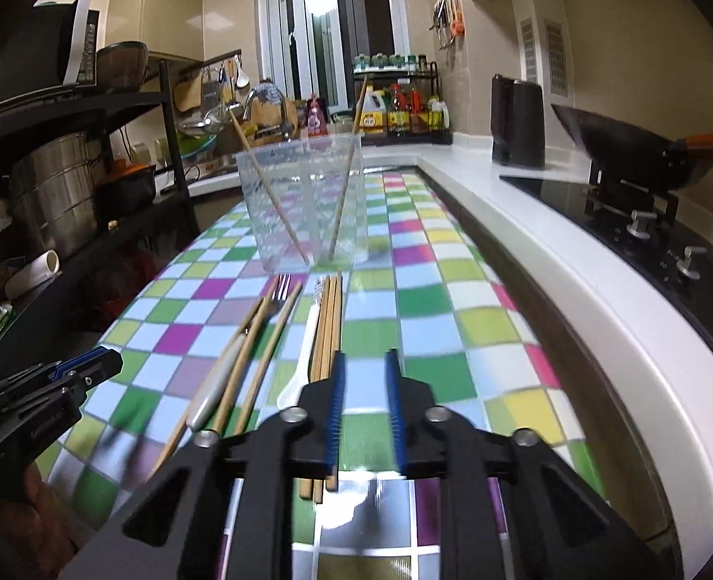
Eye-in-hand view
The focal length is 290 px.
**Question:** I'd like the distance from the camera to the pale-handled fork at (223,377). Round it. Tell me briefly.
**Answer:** The pale-handled fork at (223,377) lies at roughly 0.21m from the camera.

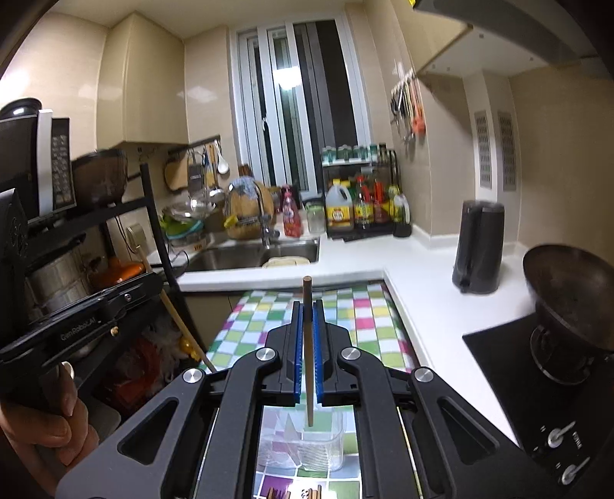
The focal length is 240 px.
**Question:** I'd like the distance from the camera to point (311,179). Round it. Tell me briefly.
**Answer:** Point (311,179) lies at roughly 1.36m from the camera.

